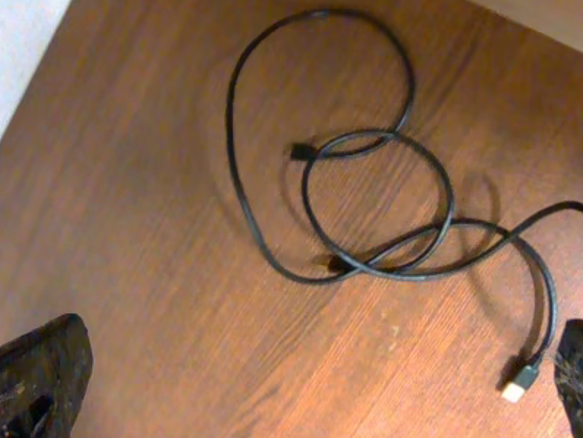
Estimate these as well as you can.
<question>How much does the wrist need to advance for the fingertips to be even with the light-tipped plug at (x=526, y=375)?</question>
<answer>approx. 19.7 cm</answer>
<question>Do I correct left or right to get aligned with the light-tipped plug at (x=526, y=375)?</question>
<answer>right</answer>
<question>tell me up or down in the wrist image to point at the light-tipped plug at (x=526, y=375)</question>
<answer>down</answer>
